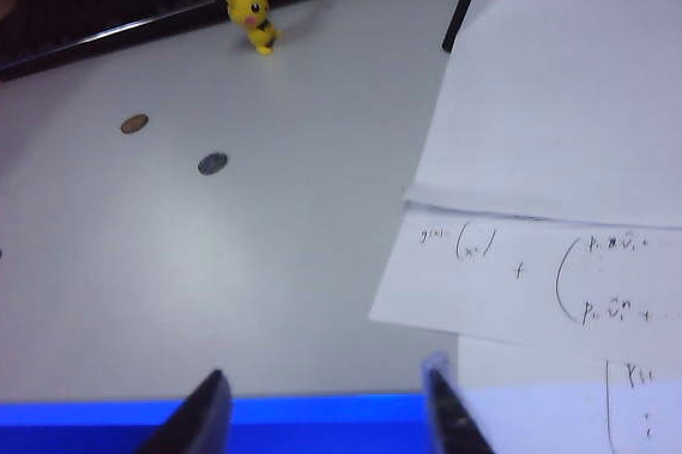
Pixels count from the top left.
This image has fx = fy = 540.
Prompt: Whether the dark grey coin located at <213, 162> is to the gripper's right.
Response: no

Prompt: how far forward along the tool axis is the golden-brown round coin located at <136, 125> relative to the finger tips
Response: Approx. 28.9 centimetres.

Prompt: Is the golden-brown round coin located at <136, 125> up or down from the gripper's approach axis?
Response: Move down.

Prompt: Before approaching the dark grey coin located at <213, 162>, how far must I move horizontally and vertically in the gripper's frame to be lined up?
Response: You'd move 9.8 centimetres left and 9.5 centimetres down.

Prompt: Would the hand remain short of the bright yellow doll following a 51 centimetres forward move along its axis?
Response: no

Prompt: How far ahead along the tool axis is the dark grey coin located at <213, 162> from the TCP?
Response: Approx. 22.8 centimetres.

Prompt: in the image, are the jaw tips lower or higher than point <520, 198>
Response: In the image, the jaw tips appear lower than point <520, 198>.

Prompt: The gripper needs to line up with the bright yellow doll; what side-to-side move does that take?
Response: Looks like 9.1 centimetres left.

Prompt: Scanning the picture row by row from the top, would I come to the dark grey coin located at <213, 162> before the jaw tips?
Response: Yes.

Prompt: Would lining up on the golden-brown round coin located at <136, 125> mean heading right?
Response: no

